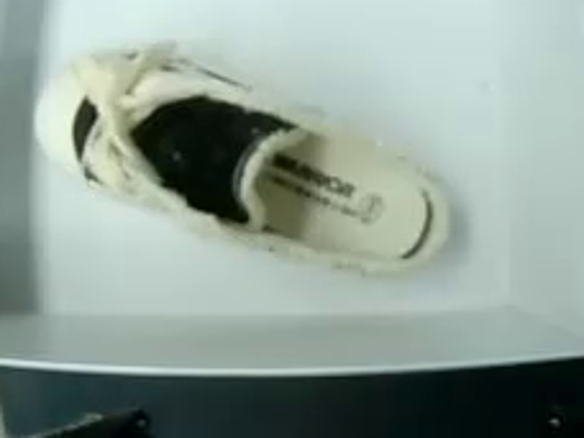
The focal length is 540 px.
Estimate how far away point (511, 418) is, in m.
0.347
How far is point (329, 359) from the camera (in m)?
0.222
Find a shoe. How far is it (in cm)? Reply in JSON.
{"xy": [157, 129], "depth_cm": 28.2}
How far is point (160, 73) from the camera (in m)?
0.275
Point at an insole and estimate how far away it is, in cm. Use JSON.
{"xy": [334, 193], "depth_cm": 31.3}
